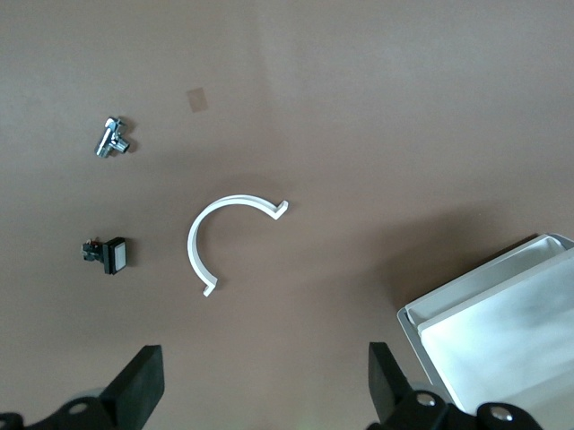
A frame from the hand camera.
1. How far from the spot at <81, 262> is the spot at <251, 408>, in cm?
around 39.9 cm
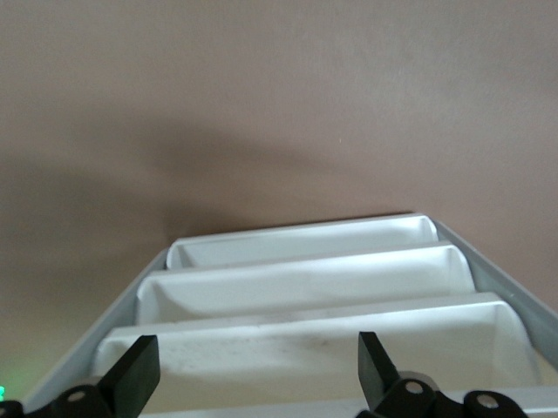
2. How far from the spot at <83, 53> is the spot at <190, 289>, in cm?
around 23.0 cm
